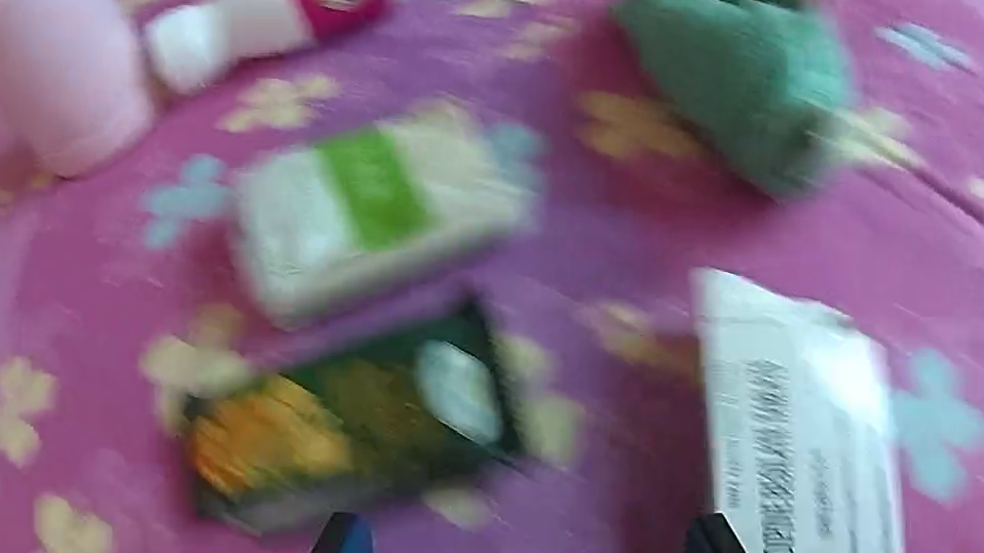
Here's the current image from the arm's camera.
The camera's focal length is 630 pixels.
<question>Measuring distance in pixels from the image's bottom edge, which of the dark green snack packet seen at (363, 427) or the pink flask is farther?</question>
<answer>The pink flask.</answer>
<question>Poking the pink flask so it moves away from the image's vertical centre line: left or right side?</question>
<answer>Right.</answer>
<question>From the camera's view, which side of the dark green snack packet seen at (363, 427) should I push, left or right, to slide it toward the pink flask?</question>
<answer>Right.</answer>
